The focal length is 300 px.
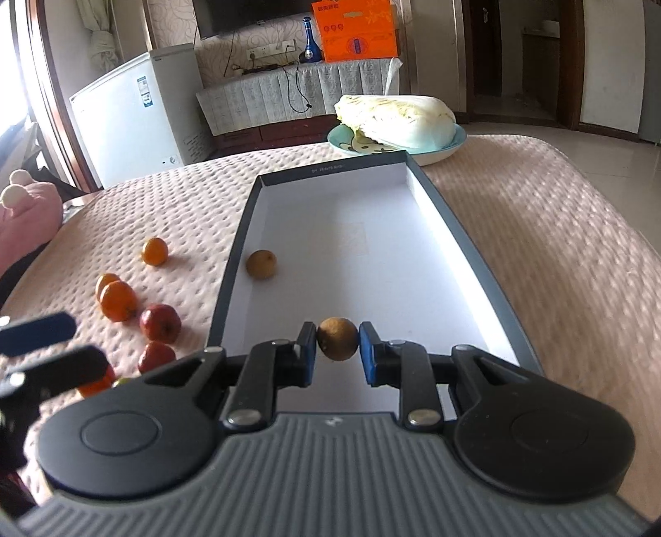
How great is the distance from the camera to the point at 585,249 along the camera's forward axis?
0.226 metres

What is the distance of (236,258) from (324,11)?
161.9 centimetres

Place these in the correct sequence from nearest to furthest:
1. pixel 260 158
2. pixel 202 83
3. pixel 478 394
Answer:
pixel 478 394, pixel 260 158, pixel 202 83

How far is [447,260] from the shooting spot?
0.809 feet

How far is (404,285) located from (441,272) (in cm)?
3.4

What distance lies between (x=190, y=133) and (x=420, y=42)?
160.6 cm

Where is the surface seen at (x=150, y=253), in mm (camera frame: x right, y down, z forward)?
(-204, -1, 295)

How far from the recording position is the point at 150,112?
1.449m

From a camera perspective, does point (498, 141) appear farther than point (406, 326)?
Yes

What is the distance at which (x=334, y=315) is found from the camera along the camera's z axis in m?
0.220

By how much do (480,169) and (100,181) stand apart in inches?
99.84

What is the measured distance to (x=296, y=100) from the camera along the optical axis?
1600 millimetres

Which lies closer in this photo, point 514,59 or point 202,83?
point 202,83

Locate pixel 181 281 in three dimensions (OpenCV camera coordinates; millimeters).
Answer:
(-154, 27, 281)

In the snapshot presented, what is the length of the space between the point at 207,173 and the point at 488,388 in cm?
53.0

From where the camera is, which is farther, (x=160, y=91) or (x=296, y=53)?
(x=296, y=53)

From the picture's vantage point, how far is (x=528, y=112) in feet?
6.852

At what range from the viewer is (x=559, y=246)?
9.33 inches

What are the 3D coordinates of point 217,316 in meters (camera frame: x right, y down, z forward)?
(-0.076, 0.040, 0.185)

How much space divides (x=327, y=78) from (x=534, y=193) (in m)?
1.511

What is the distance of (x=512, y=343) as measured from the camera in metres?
0.147

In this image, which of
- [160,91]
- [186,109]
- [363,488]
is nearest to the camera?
[363,488]

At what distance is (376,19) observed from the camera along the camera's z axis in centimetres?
123.2
